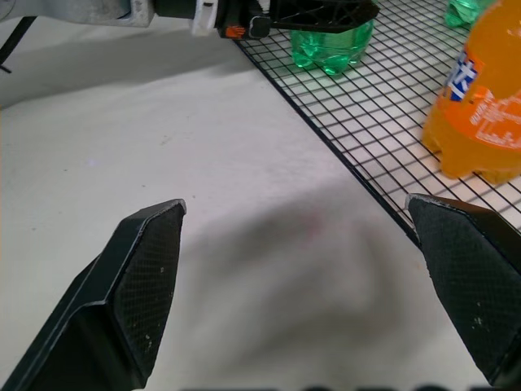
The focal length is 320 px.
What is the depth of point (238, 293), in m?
0.14
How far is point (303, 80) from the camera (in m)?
0.24
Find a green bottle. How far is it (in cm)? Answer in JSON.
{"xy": [334, 52], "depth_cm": 24.1}
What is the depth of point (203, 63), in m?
0.25
